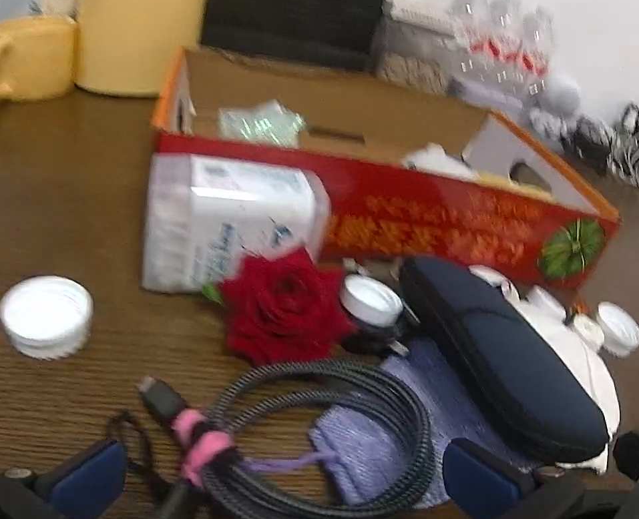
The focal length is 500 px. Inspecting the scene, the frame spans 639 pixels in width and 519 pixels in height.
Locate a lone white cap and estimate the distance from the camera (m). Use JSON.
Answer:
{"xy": [45, 314], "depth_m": 0.192}

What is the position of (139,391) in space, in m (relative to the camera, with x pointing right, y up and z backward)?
(-0.074, -0.053, -0.191)

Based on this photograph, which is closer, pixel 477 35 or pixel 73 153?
pixel 73 153

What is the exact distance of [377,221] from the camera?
28.9 centimetres

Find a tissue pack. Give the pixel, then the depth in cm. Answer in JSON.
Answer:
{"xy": [228, 221], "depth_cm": 22.1}

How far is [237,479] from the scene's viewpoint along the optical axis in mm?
149

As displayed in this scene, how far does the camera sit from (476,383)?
0.184 m

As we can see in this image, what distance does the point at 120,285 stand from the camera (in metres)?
0.244

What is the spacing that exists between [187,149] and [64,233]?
0.321 feet

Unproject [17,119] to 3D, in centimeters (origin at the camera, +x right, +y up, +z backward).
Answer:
(-27.9, 14.2, -39.6)

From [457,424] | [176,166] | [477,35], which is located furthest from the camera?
[477,35]

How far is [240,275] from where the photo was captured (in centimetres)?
21.8

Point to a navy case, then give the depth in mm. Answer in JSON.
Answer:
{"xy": [502, 354], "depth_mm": 191}

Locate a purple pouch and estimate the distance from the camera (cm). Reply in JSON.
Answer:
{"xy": [376, 434], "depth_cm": 18.8}

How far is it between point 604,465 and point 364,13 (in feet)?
1.903

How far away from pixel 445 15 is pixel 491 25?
73mm

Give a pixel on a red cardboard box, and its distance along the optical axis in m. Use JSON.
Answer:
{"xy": [422, 207], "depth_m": 0.288}

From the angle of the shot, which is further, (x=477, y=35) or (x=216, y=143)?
(x=477, y=35)

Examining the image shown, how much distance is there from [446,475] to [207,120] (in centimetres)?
40.1

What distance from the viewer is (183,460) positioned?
0.540 ft

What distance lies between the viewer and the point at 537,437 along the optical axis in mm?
158

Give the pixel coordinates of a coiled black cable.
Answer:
[328, 442]

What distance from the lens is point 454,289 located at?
235 millimetres
